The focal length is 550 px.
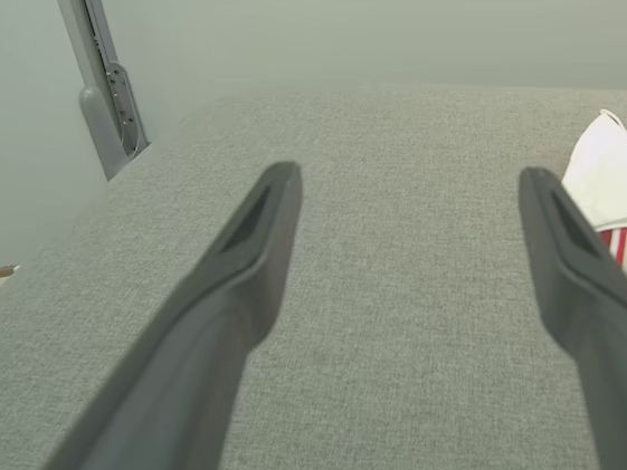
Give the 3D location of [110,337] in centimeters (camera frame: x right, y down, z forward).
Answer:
(-9.9, 5.0, 29.5)

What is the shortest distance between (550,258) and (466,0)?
790 mm

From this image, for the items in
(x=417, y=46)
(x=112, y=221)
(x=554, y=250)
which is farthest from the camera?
(x=417, y=46)

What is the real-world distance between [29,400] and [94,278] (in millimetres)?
79

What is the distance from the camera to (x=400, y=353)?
0.842 feet

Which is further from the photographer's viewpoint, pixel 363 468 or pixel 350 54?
pixel 350 54

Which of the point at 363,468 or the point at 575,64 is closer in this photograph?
the point at 363,468

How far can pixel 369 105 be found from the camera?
0.46m

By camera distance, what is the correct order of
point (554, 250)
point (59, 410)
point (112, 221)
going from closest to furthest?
point (554, 250)
point (59, 410)
point (112, 221)

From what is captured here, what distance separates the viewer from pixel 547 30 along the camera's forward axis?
2.489 feet

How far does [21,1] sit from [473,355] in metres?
0.75

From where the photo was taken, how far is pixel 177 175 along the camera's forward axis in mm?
420

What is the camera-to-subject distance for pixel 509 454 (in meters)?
0.22

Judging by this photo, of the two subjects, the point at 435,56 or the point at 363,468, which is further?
the point at 435,56

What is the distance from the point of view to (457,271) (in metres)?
0.29

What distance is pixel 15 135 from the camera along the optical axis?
752 mm

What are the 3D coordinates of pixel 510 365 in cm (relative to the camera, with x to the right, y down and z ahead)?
(8.7, 5.8, 24.2)

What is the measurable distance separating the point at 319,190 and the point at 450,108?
15.4 centimetres

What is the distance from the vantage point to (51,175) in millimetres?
830

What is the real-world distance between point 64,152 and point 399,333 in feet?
2.39

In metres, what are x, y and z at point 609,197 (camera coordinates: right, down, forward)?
(0.147, -0.018, 0.255)

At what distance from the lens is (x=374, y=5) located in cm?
80.4

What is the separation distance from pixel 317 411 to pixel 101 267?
17.1 centimetres
